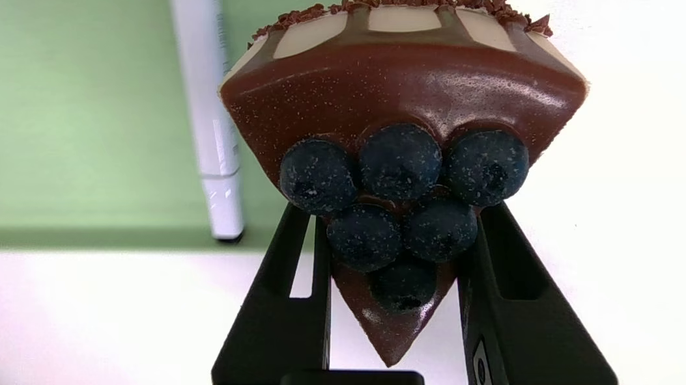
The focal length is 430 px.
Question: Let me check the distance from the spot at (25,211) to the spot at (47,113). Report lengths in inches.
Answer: Approx. 2.4 inches.

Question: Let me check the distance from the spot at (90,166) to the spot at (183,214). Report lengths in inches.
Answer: Approx. 2.0 inches.

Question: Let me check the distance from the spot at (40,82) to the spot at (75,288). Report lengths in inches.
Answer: Approx. 4.7 inches.

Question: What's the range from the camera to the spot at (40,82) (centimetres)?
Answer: Approx. 19.7 centimetres.

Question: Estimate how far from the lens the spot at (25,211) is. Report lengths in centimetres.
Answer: Approx. 22.8 centimetres.

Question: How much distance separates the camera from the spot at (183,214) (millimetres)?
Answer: Approx. 218 millimetres.

